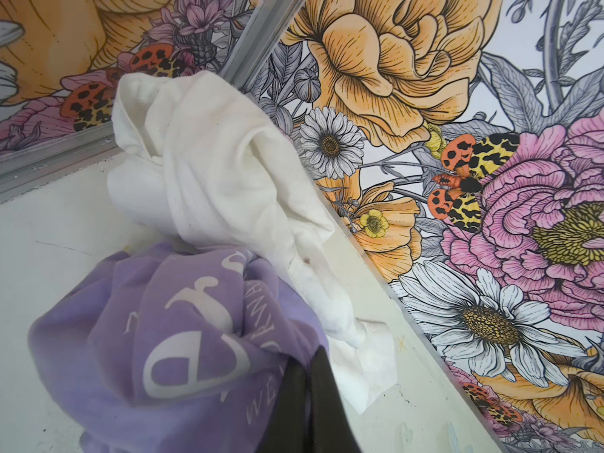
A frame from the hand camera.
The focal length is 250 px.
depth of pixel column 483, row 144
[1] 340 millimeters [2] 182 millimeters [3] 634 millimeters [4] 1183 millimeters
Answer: 1
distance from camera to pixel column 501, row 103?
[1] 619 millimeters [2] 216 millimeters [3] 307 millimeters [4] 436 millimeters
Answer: 3
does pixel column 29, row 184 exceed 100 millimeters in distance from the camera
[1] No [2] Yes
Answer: 2
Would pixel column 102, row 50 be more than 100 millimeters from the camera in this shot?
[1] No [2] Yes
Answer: 2
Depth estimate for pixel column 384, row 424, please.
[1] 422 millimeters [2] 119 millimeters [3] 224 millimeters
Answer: 1
